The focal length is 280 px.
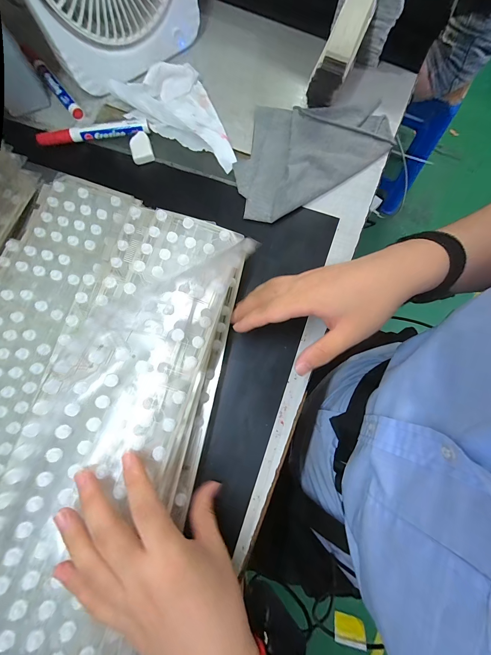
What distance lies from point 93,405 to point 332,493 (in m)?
0.300

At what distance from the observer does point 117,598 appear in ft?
0.626

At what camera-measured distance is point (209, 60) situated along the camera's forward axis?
39.6 centimetres

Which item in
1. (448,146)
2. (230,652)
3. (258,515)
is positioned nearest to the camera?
(230,652)

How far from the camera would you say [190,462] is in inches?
10.72

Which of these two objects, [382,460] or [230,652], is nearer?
[230,652]

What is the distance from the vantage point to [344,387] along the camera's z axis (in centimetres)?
39.3

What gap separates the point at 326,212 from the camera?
0.346 m

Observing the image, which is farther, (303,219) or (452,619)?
(303,219)

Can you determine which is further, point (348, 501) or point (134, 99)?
point (134, 99)

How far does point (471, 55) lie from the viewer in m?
0.785

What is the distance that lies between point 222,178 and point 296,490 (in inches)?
19.03

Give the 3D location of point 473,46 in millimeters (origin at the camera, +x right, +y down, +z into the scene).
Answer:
(633, -780, 771)

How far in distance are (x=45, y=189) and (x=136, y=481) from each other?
1.065 feet

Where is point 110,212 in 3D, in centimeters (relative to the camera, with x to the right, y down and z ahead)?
(-15.1, -12.9, 31.1)

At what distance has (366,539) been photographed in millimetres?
233

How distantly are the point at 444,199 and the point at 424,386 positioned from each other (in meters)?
1.844

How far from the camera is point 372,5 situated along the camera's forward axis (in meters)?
0.330

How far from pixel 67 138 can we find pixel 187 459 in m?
0.420

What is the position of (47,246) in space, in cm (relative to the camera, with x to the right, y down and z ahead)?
(-21.5, -8.7, 30.1)

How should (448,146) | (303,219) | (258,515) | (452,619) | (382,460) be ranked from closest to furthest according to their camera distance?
(452,619) → (382,460) → (258,515) → (303,219) → (448,146)

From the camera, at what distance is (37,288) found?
0.944 feet

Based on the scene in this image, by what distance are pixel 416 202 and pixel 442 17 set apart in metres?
1.487
